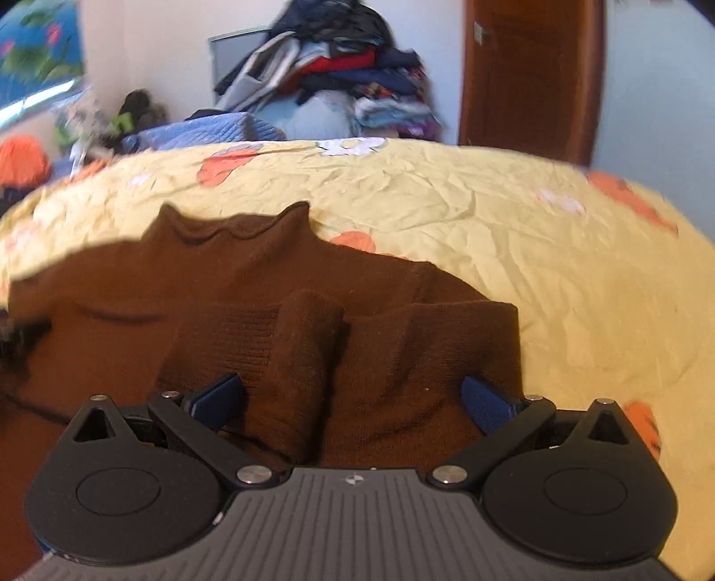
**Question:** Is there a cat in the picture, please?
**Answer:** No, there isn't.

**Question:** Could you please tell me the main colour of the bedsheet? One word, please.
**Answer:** Yellow

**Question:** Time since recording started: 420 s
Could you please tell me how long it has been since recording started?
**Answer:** 420 seconds

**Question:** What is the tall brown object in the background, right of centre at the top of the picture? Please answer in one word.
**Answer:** Door

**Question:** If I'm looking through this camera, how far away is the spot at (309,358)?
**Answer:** 13.9 centimeters

